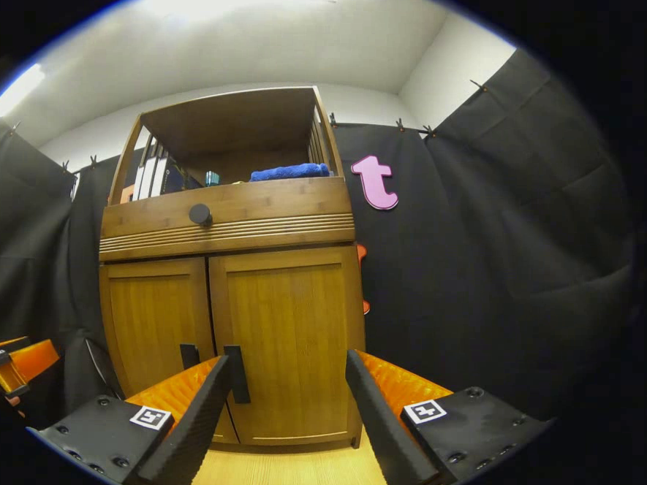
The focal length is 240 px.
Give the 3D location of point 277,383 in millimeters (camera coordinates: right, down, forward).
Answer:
(-76, 308, 366)

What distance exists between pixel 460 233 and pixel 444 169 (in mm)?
351

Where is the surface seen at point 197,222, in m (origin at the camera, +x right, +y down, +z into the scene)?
(-0.225, -0.044, 0.374)

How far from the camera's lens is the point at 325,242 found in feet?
1.41

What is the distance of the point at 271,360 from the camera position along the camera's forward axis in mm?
375

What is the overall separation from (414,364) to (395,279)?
44.1 cm

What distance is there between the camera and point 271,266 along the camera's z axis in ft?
1.34

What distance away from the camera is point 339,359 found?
1.283ft

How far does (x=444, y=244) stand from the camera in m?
0.94

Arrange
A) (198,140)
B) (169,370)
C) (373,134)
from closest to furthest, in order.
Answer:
(169,370), (198,140), (373,134)

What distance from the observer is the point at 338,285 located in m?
0.42

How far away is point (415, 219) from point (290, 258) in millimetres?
723

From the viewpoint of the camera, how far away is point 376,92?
129.4 centimetres

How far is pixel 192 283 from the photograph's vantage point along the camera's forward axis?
15.29 inches

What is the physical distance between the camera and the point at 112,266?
34.2 centimetres

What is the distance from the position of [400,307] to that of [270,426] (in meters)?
0.68

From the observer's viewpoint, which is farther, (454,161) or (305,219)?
(454,161)

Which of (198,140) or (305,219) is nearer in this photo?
(305,219)

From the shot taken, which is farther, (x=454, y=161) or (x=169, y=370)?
(x=454, y=161)

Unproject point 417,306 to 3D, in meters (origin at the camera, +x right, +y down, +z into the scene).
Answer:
(0.399, 0.287, 0.878)

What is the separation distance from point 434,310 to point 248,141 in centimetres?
106.0

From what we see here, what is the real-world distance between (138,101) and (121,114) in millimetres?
167

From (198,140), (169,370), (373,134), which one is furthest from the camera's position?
(373,134)
